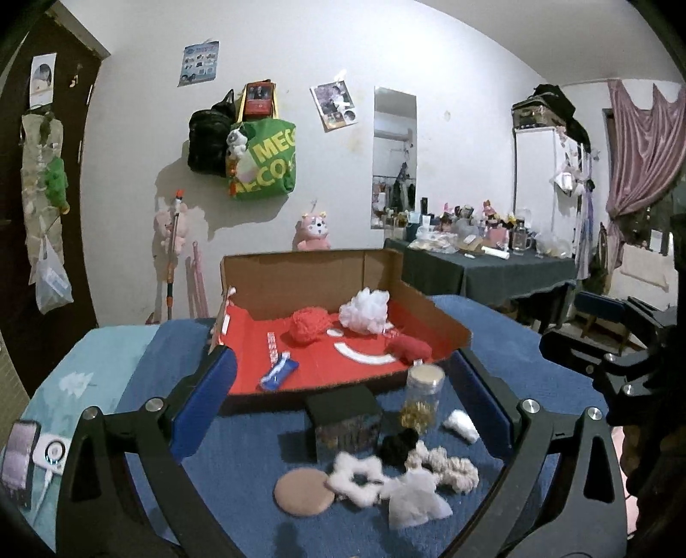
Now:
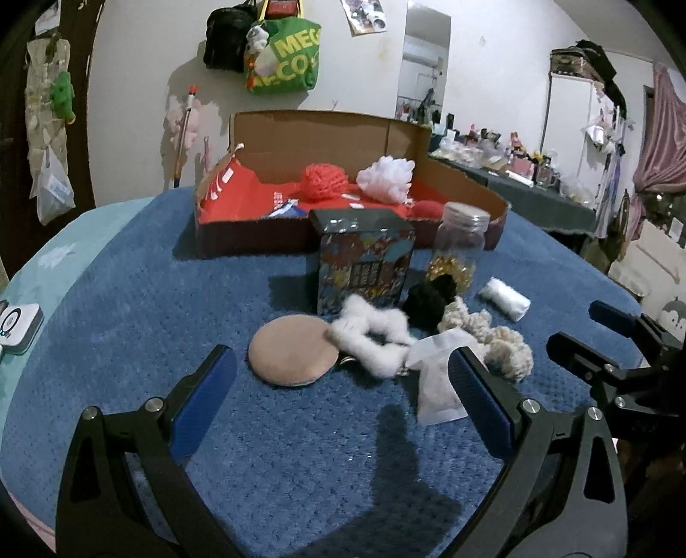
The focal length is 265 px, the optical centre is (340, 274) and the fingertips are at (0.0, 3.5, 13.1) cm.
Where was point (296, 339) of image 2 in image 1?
[305, 488]
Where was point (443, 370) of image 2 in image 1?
[404, 499]
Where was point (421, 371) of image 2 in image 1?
[389, 500]
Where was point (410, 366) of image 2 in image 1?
[382, 498]
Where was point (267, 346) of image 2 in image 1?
[287, 493]
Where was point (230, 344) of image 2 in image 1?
[262, 495]
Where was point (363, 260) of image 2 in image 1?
[346, 432]
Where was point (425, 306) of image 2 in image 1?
[394, 453]
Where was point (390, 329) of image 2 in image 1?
[369, 472]
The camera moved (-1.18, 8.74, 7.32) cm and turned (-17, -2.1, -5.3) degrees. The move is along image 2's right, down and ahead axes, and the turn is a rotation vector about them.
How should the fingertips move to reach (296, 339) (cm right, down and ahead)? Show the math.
In image 1: (305, 488)
Lens distortion: too large to triangulate
Depth ≈ 15.0 cm
Right of the camera ≈ -2.6 cm
Down from the camera ≈ 3.8 cm
From the fingertips = (right, down, depth) - fingertips = (-2.6, 3.8, 15.0) - (0.0, 3.5, 13.1) = (-2.6, 0.3, 1.9) cm
Between the fingers? no
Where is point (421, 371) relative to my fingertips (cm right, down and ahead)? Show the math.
In image 1: (389, 500)
Lens distortion: too large to triangulate
Depth ≈ 13.6 cm
Right of the camera ≈ 4.5 cm
Down from the camera ≈ 5.5 cm
From the fingertips = (right, down, depth) - fingertips = (4.5, 5.5, 13.6) - (0.0, 3.5, 13.1) = (4.5, 2.0, 0.5) cm
Between the fingers? no
